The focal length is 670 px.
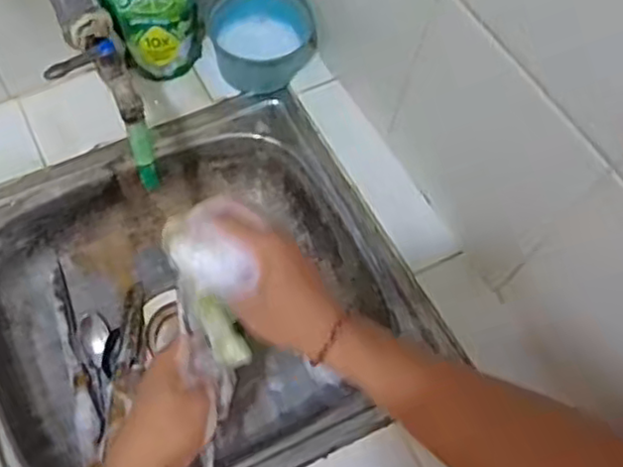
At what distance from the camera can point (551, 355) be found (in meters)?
0.645

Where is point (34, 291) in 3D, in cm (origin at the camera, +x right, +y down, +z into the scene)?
(-31.4, 6.6, 72.7)

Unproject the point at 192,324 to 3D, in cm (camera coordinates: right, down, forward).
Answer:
(-8.8, 6.7, 48.5)

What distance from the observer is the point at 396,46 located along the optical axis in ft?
2.207

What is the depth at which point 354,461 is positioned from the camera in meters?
0.588

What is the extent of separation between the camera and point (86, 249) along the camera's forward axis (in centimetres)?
76.3

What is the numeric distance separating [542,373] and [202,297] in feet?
1.131

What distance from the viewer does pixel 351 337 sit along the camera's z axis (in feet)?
1.525

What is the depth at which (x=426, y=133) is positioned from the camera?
69.1 centimetres

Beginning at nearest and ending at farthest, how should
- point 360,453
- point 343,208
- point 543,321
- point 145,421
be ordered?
point 145,421, point 360,453, point 543,321, point 343,208

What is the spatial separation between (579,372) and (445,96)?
277mm

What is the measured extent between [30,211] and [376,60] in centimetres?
39.3

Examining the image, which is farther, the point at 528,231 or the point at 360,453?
the point at 528,231

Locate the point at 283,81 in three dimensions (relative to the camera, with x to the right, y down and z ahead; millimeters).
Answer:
(-36, -171, 776)

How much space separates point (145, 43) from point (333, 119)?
0.220 m

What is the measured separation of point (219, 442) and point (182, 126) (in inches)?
13.53

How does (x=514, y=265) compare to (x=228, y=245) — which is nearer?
(x=228, y=245)

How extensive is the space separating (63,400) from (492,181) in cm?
49.3

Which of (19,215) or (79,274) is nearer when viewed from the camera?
(19,215)

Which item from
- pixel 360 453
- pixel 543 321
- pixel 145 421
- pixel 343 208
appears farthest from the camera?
pixel 343 208

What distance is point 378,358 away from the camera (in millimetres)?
457

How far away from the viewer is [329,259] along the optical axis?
76.7 centimetres

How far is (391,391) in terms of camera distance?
0.452 m
